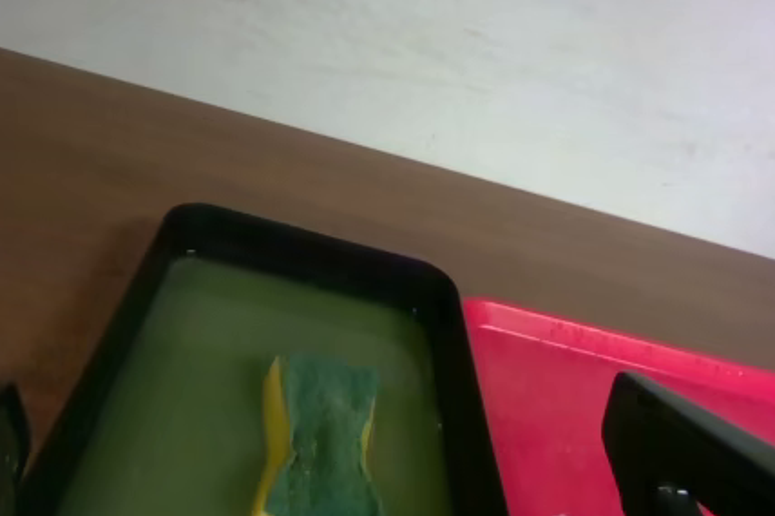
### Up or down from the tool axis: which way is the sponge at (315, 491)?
For pointing at the sponge at (315, 491), the required vertical shift in the end effector's frame is down.

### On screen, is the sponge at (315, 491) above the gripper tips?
No.

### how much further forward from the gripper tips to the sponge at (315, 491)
For the fingertips to be even with the sponge at (315, 491), the arm must advance 3.6 in.

